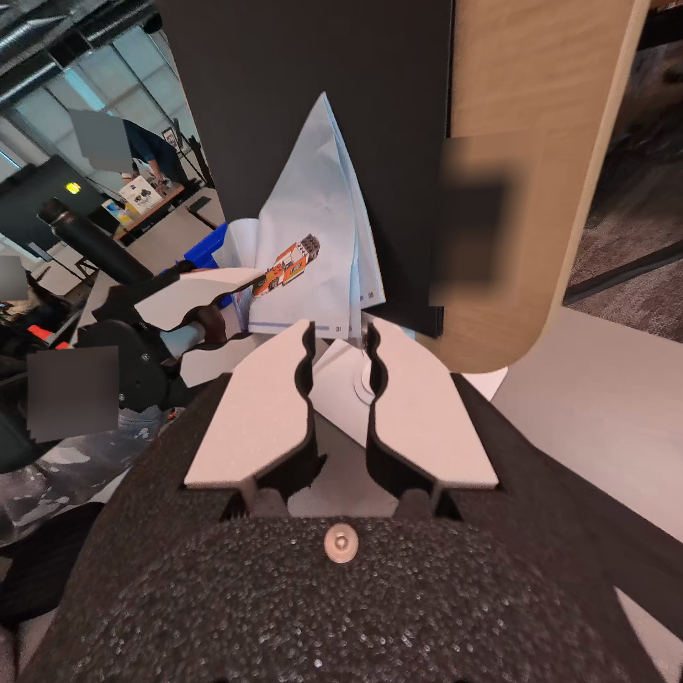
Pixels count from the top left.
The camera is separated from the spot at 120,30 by 4.43m.
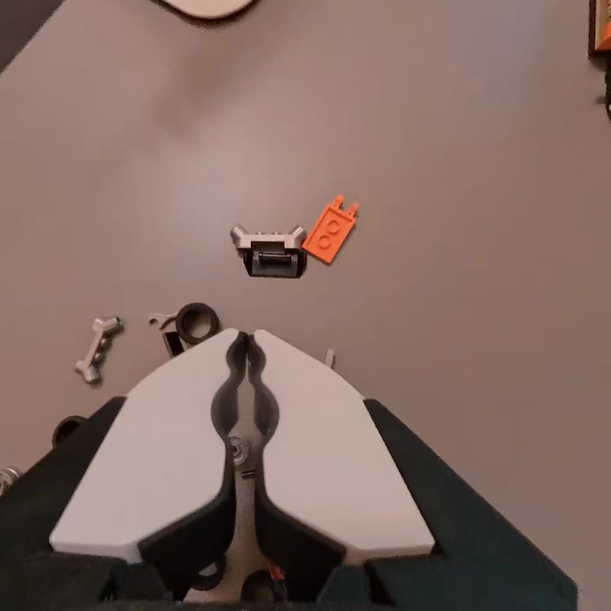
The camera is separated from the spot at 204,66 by 0.22m.
